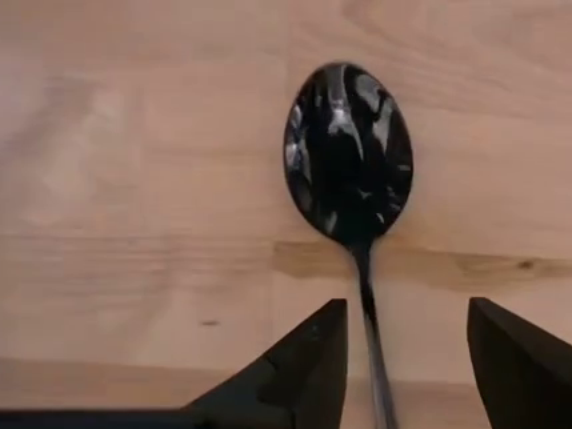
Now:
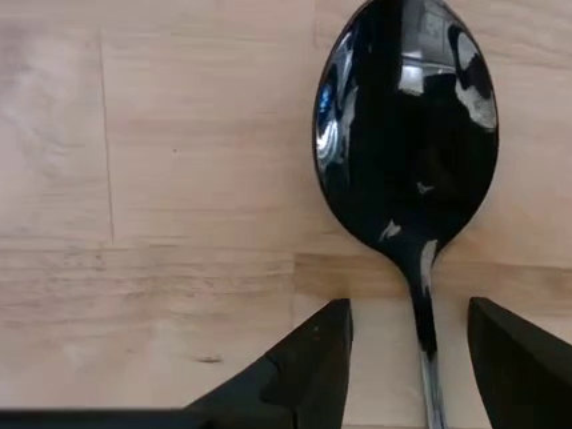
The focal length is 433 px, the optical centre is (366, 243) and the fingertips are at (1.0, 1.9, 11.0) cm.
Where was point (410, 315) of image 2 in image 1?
[357, 289]
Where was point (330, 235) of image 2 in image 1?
[298, 228]
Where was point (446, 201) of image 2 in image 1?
[379, 206]
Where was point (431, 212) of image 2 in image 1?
[370, 213]
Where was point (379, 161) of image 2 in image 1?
[330, 173]
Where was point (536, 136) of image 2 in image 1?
[445, 157]
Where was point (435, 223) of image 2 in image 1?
[373, 221]
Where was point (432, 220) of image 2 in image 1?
[371, 219]
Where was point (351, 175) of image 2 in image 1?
[311, 186]
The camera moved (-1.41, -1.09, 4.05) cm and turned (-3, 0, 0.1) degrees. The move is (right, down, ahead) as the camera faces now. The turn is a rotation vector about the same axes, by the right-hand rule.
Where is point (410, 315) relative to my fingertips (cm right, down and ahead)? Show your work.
Same point in image 1: (357, 289)
Lens distortion: small
Corrected for the turn = (357, 289) rotated by (3, 0, -0.1) degrees = (357, 266)
Parallax in x = 357 - 410 = -53 px
Pixels from centre = 357 - 366 = -9 px
Depth = (focal length * move right - pixels from centre * move ahead) / parallax = (433 * (-1.41) - (-9) * 4.05) / (-53) = (-610.53 - (-36.45)) / (-53) = -574.08 / (-53) = 10.8 cm
Right of the camera = (x - centre x) * depth / focal length = (410 - 366) * 10.8 / 433 = 1.1 cm
Down from the camera = (y - centre y) * depth / focal length = (315 - 243) * 10.8 / 433 = 1.8 cm
Offset = (right, down, depth) - fingertips = (1.1, 1.8, 10.8) - (1.0, 1.9, 11.0) = (0.1, -0.1, -0.2) cm
Between the fingers? yes
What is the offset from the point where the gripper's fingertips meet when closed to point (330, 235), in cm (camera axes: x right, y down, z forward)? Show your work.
Same point in image 1: (298, 228)
Lens distortion: small
Corrected for the turn = (298, 228) rotated by (3, 0, -0.1) degrees = (298, 205)
Parallax in x = 298 - 330 = -32 px
Pixels from centre = 298 - 366 = -68 px
Depth = (focal length * move right - pixels from centre * move ahead) / parallax = (433 * (-1.41) - (-68) * 4.05) / (-32) = (-610.53 - (-275.4)) / (-32) = -335.13 / (-32) = 10.5 cm
Right of the camera = (x - centre x) * depth / focal length = (330 - 366) * 10.5 / 433 = -0.9 cm
Down from the camera = (y - centre y) * depth / focal length = (235 - 243) * 10.5 / 433 = -0.2 cm
Offset = (right, down, depth) - fingertips = (-0.9, -0.2, 10.5) - (1.0, 1.9, 11.0) = (-1.9, -2.1, -0.5) cm
Between the fingers? no
